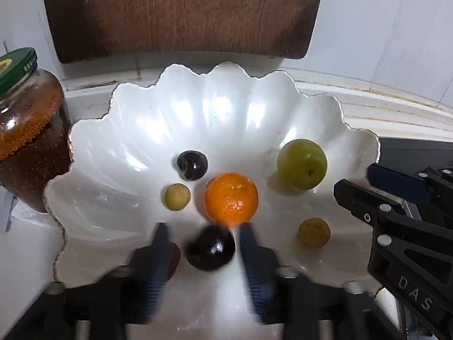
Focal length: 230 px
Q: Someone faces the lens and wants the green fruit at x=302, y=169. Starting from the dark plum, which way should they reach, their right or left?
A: left
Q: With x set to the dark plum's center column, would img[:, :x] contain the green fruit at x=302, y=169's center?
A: no
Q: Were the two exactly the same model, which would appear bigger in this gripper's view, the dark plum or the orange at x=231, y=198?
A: the dark plum
